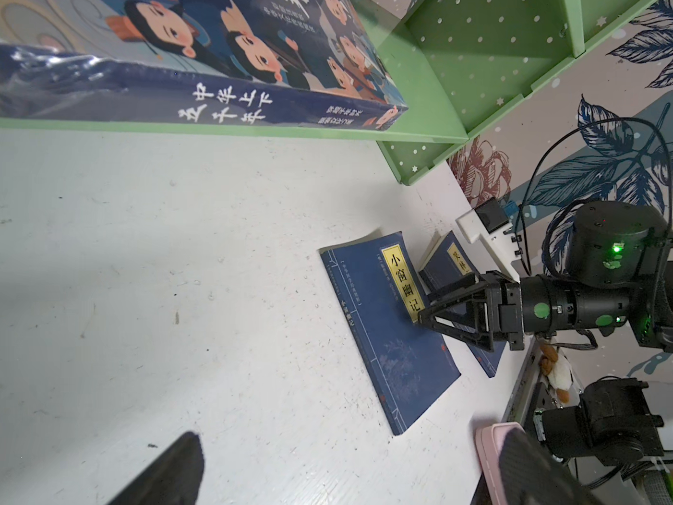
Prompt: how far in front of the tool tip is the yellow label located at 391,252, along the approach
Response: Approx. 0.318 m.

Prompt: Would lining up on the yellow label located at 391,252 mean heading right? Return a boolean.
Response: true

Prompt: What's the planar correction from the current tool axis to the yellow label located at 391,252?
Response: Right: 0.059 m, down: 0.094 m.

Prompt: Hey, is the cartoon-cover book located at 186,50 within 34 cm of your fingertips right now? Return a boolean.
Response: true

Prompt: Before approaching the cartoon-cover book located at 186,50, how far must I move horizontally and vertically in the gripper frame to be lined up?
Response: Left: 0.059 m, up: 0.098 m.

